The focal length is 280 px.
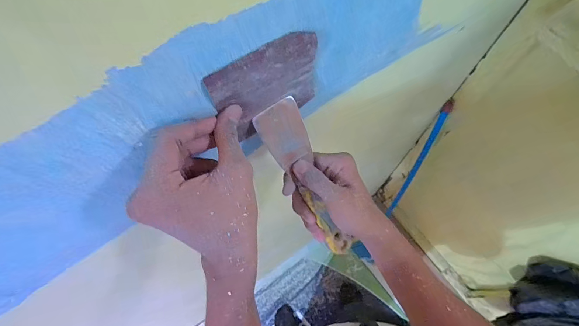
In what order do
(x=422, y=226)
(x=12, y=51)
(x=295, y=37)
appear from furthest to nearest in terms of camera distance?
1. (x=422, y=226)
2. (x=12, y=51)
3. (x=295, y=37)

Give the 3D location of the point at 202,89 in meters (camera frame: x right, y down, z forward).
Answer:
(-0.063, -0.053, 0.205)

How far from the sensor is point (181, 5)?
654 millimetres

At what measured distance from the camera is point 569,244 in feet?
2.865

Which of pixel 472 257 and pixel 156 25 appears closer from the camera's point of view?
pixel 156 25

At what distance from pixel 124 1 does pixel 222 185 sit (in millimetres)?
588

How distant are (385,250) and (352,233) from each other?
0.145 ft

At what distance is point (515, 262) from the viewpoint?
105.3 centimetres

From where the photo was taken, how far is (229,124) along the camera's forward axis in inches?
9.23

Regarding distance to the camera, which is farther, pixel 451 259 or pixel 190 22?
pixel 451 259

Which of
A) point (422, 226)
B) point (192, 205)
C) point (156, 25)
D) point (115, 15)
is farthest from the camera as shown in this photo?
point (422, 226)

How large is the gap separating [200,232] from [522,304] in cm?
105.9

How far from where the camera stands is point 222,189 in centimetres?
21.0

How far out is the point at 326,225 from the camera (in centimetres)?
31.7

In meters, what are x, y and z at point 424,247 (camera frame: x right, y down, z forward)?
(0.675, 0.424, 1.422)

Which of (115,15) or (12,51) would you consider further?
(115,15)

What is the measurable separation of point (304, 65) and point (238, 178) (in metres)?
0.117

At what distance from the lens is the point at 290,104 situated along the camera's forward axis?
0.283 m

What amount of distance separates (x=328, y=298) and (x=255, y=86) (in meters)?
1.389

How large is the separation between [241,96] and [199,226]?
11.0 cm

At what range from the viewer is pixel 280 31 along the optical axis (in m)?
0.210

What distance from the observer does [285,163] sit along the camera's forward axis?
0.967ft

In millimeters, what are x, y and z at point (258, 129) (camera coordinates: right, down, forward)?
(-30, -32, 277)
